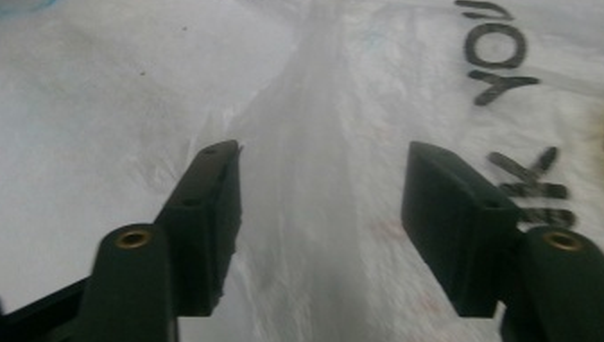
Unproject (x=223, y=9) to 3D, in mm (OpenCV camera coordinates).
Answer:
(-44, -90, 214)

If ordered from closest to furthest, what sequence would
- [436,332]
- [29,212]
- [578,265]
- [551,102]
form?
[578,265] < [436,332] < [29,212] < [551,102]

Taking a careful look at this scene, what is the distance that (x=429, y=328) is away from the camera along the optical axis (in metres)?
0.124

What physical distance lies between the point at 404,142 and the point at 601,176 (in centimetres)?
7.6

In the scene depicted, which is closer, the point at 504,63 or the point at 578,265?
the point at 578,265

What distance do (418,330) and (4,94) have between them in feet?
0.672

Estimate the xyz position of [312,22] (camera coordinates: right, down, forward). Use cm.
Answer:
(0.6, -8.0, 20.6)

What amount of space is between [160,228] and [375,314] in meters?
0.083

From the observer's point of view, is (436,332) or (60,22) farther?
(60,22)

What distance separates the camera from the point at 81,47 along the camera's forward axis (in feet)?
0.645

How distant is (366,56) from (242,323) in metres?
0.134

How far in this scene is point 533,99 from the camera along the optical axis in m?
0.172

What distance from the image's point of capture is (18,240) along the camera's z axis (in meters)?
0.138

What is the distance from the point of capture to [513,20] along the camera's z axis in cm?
20.4

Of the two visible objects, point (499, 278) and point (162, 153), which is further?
point (162, 153)

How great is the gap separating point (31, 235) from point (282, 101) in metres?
0.112

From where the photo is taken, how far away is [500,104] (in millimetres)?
170

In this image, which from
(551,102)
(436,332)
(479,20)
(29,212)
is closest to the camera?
(436,332)

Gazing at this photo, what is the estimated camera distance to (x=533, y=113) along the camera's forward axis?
0.546ft

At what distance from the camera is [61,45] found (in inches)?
7.78

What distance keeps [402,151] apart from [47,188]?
0.468ft

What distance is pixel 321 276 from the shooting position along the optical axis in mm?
133

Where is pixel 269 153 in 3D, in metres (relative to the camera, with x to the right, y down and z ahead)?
(-0.013, -0.007, 0.160)
